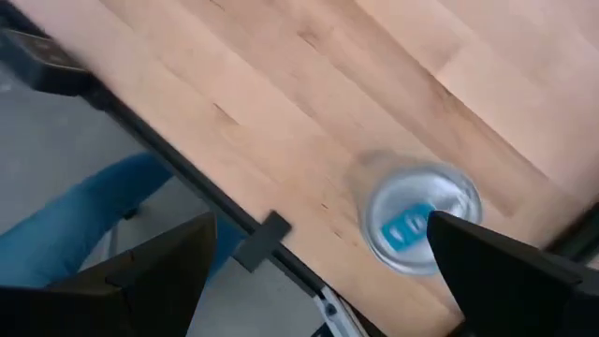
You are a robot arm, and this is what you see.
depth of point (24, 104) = 118.4cm
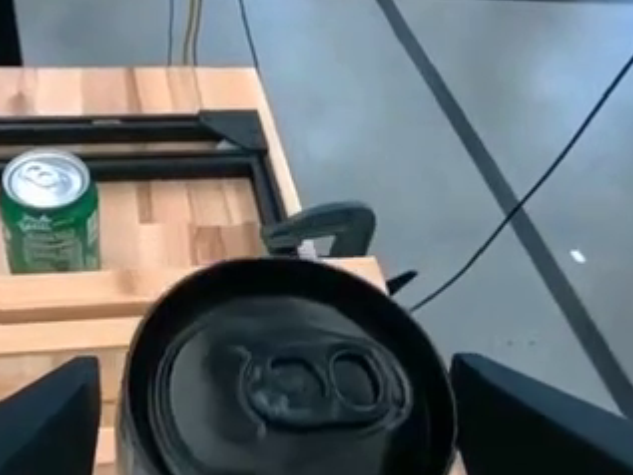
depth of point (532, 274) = 187.8cm
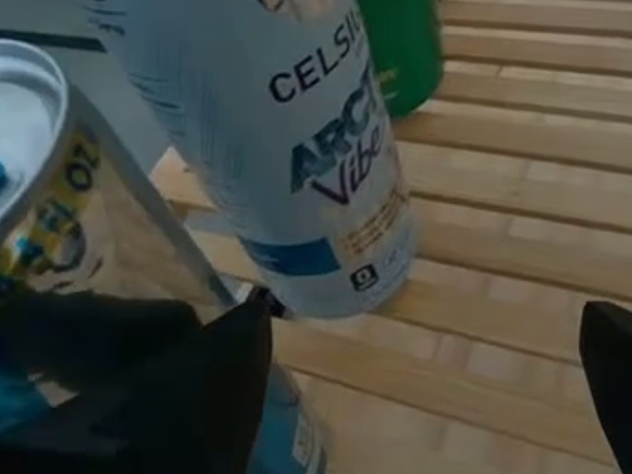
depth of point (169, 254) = 10.2cm
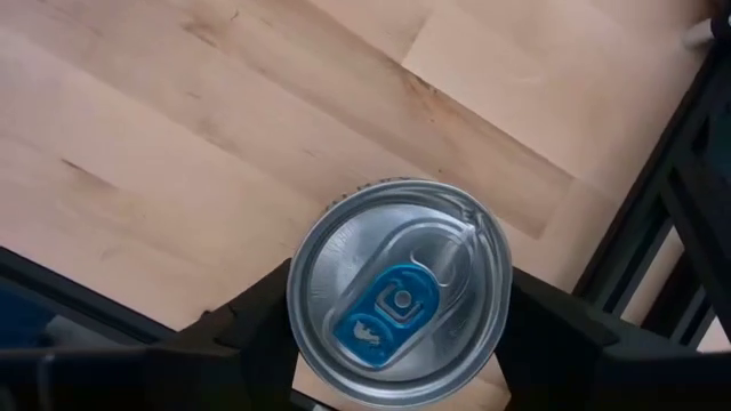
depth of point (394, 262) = 8.0cm
